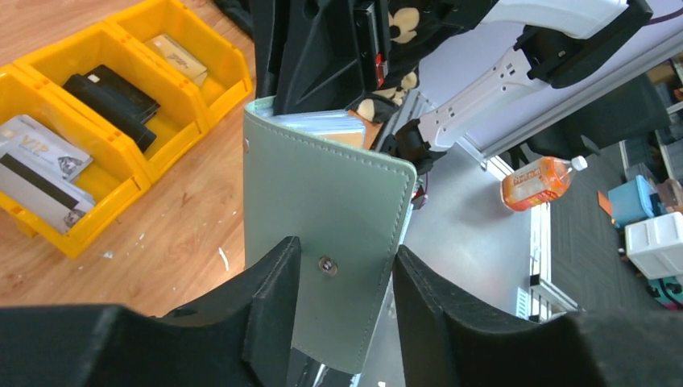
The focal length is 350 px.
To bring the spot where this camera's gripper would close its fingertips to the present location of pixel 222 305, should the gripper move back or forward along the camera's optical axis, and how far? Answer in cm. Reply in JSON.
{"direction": "back", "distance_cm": 7.6}

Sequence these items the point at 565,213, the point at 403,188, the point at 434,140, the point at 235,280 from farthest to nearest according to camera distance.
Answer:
the point at 565,213, the point at 434,140, the point at 403,188, the point at 235,280

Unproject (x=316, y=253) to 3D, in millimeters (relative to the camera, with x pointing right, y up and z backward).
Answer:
(-13, -24, -146)

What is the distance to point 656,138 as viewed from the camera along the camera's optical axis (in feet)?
13.769

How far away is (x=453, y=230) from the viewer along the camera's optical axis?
2.536 feet

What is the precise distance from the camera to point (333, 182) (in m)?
0.132

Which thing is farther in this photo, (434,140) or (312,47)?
(434,140)

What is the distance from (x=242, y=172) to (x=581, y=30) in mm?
478

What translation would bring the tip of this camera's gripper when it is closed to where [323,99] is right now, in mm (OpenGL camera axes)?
(-13, 75, -54)

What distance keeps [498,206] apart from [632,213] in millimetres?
3562

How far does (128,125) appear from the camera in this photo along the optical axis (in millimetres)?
452

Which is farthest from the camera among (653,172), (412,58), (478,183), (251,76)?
(653,172)

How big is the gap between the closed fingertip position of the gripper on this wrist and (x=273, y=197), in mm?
36

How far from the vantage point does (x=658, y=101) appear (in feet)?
6.730

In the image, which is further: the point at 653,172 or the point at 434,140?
the point at 653,172

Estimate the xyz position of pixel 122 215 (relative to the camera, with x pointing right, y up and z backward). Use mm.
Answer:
(-286, -23, -438)

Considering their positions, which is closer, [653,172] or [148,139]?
[148,139]

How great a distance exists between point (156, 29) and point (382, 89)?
1.441ft

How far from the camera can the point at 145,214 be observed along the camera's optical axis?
453mm

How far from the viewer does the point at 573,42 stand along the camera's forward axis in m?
0.409

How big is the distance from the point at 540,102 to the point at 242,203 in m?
0.719

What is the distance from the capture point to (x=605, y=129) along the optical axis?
2.146 m

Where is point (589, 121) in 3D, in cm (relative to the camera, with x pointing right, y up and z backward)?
(153.4, 48.0, -217.8)

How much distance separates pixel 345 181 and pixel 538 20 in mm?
329

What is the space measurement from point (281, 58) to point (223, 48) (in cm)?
42.8

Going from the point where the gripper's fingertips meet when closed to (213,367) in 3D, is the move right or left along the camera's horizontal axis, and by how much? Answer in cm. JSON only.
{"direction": "left", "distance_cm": 2.1}

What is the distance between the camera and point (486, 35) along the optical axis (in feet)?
2.513
